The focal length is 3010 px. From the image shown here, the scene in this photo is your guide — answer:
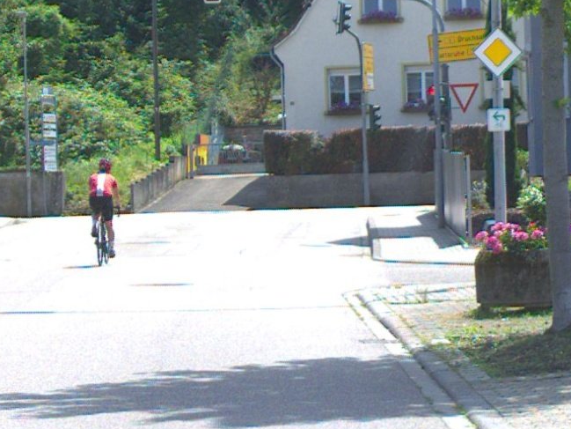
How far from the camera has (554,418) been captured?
17.3m

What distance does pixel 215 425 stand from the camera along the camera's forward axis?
1749cm

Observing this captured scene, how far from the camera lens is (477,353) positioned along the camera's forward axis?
22.5 m

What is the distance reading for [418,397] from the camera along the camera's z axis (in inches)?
753

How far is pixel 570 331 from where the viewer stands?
23.1 metres

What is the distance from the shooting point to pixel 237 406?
18756 millimetres

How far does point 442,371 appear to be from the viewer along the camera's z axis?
69.9ft

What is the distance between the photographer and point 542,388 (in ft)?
62.7
